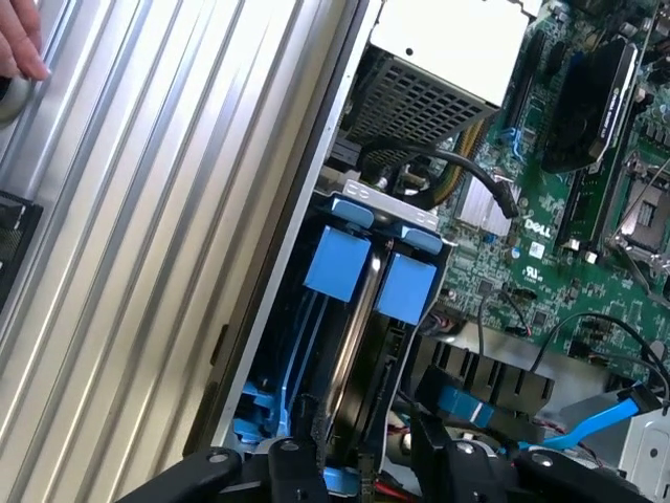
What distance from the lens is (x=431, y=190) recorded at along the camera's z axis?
25.1 cm

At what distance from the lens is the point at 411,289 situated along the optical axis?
0.176 metres

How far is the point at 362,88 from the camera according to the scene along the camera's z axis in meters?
0.196

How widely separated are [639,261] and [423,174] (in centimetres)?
22.9

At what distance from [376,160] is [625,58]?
0.186 metres

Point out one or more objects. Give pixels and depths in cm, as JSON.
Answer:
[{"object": "motherboard", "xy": [585, 262], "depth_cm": 35.9}]

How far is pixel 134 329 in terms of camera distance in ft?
0.985

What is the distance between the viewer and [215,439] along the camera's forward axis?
145 millimetres

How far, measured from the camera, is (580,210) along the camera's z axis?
13.40 inches

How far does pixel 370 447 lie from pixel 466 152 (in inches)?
6.83

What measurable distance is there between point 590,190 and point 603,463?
0.680ft

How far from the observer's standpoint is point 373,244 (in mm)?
182

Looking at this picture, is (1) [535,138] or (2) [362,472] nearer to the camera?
(2) [362,472]

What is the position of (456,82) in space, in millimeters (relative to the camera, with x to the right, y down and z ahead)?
(51, -72, 169)

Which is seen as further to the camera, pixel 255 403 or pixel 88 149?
pixel 88 149

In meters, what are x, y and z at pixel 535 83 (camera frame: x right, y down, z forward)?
(0.171, -0.147, 0.347)

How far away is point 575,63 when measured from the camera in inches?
13.38

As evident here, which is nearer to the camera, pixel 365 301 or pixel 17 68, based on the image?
pixel 365 301
